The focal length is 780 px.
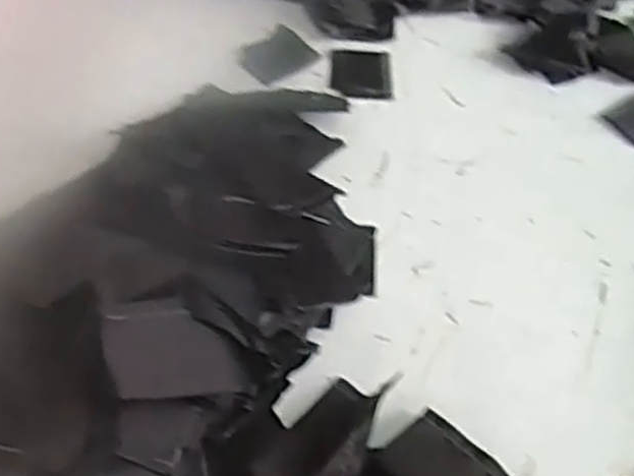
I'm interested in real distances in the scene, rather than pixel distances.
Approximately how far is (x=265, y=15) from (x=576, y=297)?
0.331 metres

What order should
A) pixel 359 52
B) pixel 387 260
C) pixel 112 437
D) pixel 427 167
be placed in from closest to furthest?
1. pixel 112 437
2. pixel 387 260
3. pixel 427 167
4. pixel 359 52

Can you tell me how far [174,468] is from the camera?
38.4cm

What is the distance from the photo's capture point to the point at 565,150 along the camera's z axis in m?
0.571

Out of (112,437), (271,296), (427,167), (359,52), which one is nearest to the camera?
(112,437)

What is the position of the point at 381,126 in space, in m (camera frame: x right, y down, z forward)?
(0.047, -0.082, 0.573)

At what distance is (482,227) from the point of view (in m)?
0.525

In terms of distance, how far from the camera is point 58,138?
0.543 metres

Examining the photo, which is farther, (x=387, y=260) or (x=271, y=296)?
(x=387, y=260)

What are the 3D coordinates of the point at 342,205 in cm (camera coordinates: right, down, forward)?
(1.7, -2.1, 51.5)

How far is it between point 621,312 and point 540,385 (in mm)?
79

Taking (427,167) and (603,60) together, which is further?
(603,60)

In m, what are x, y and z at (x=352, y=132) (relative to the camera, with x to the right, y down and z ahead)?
(0.026, -0.076, 0.566)

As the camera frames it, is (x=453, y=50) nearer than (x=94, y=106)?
No

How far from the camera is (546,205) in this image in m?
0.543

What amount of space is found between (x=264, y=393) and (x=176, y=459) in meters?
0.067

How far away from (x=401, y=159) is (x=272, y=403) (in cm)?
21.0

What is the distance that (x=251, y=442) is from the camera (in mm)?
410

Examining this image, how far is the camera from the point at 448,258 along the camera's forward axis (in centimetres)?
50.4

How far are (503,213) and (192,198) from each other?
21.6 cm

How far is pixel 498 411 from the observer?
0.446 m

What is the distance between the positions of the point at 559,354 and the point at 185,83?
1.083 feet

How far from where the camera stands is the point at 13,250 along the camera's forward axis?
45.0 centimetres
